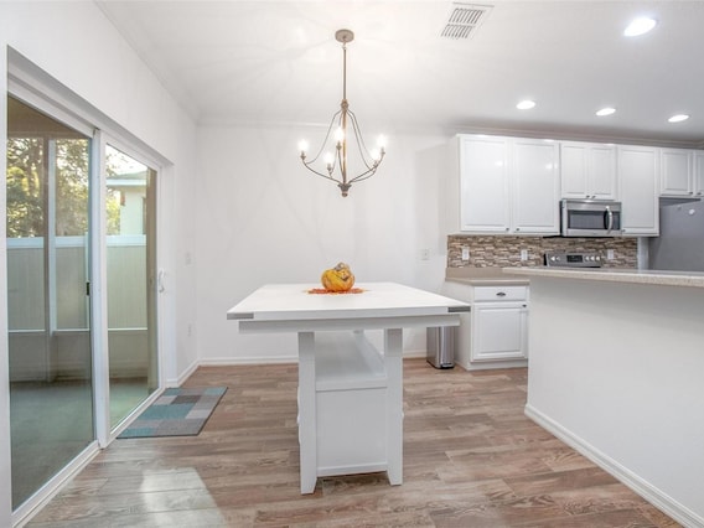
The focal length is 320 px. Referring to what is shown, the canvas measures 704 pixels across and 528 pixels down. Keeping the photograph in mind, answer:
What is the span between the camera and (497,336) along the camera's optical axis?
3148mm

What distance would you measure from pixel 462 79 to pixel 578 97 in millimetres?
1167

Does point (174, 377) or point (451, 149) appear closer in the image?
point (174, 377)

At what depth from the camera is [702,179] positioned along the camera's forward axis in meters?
3.70

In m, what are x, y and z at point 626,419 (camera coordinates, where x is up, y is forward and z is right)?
(-0.76, 1.56, 1.34)

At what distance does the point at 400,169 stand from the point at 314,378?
8.80ft

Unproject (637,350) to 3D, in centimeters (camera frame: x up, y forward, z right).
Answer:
(-41, 150, 135)

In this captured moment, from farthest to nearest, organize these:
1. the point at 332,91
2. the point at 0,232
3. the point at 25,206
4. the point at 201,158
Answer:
the point at 201,158 → the point at 332,91 → the point at 25,206 → the point at 0,232

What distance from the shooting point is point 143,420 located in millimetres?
2229

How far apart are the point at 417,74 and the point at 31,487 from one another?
132 inches

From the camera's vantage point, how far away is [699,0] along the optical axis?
1.77 meters

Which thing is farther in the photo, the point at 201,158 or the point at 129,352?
the point at 201,158

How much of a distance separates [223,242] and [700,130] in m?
5.44

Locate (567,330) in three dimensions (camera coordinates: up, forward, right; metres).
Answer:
(-0.40, 1.93, 1.30)

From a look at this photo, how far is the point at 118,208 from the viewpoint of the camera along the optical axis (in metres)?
2.19

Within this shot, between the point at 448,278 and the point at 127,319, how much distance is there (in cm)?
296

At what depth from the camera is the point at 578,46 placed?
2.18m

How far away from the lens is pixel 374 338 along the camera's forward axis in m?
3.52

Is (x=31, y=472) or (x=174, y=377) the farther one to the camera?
(x=174, y=377)

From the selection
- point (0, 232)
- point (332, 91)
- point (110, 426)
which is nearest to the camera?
point (0, 232)

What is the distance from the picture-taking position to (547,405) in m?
2.07

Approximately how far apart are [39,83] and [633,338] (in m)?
2.99

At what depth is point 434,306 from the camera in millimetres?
1378
